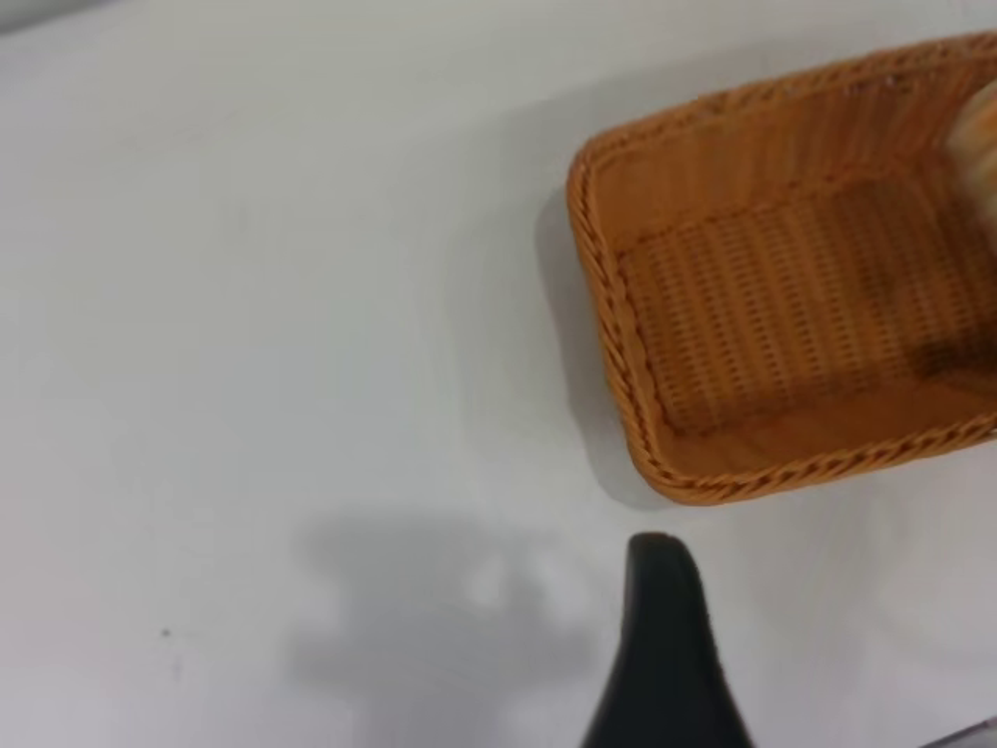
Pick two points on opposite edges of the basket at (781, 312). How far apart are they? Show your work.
Actual span ≈ 20.1 cm
Opposite edges: (772, 79), (863, 471)
Span in pixels = √((863 - 772)² + (471 - 79)²) = 402 px
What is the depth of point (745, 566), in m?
0.561
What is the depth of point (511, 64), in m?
0.596
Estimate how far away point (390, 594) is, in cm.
54.6
